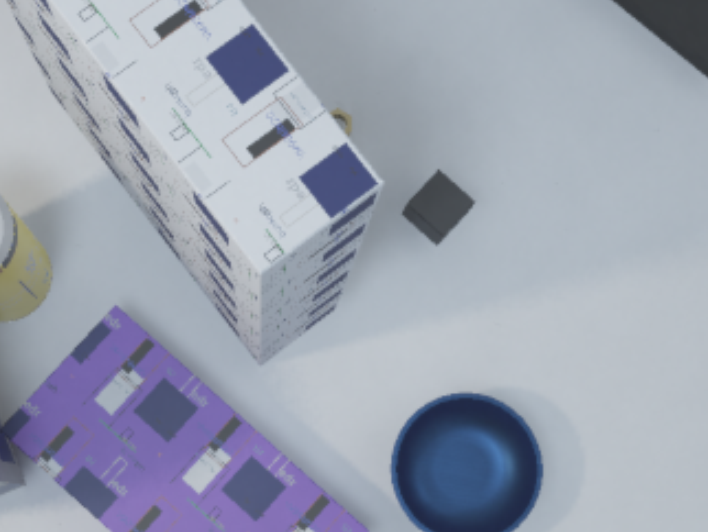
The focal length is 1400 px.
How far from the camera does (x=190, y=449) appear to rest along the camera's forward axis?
2.441 feet

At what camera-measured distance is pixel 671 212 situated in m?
0.818

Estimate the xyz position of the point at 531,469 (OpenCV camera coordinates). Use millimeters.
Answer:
(97, 112, 769)

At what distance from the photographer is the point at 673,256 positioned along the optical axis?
32.03 inches

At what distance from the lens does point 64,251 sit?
31.11 inches

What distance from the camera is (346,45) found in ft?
2.699

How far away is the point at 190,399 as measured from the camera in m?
0.749

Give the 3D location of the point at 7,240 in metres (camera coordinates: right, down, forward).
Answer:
(-0.163, -0.012, 0.657)

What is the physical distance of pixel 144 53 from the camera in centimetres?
49.4

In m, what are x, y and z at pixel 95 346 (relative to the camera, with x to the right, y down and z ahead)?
(-0.139, 0.043, 0.750)

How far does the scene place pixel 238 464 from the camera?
744 mm

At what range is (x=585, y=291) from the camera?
806mm
